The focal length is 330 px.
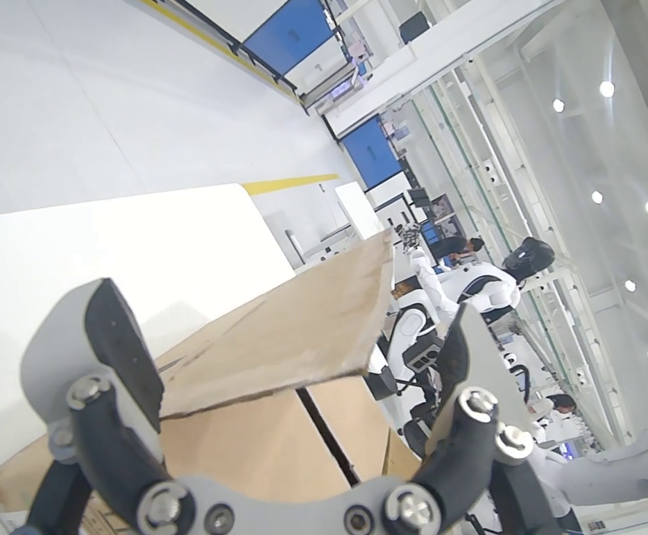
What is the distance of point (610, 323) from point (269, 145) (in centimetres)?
620.5

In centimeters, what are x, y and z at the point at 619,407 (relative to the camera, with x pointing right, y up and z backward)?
(484.8, -228.9, -544.1)

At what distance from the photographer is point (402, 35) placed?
5355 millimetres

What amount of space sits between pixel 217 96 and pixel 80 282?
287.7 cm

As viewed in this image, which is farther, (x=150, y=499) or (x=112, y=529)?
(x=112, y=529)

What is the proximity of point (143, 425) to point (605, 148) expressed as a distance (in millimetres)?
6732

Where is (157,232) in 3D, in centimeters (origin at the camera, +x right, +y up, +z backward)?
(-23.1, 5.1, -44.4)

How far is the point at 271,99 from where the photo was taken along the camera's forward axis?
404.6 cm

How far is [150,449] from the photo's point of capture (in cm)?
6.9

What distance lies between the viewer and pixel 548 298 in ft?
19.356

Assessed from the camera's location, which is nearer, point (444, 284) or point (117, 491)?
point (117, 491)

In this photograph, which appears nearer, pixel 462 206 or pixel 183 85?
pixel 183 85

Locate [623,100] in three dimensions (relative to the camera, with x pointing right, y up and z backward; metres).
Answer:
(3.896, 2.173, -4.464)

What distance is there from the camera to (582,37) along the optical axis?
14.886ft

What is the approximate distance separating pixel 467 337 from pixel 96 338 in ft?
0.348

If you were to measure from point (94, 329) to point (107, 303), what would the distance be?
0.012m

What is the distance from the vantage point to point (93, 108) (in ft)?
4.532

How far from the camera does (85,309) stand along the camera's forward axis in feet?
0.263

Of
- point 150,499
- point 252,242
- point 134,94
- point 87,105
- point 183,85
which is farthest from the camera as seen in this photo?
point 183,85

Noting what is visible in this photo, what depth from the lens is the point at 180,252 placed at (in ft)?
1.534

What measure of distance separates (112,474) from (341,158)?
6.403 meters

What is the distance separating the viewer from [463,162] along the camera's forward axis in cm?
623.2

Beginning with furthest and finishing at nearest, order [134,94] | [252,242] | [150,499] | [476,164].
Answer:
[476,164], [134,94], [252,242], [150,499]
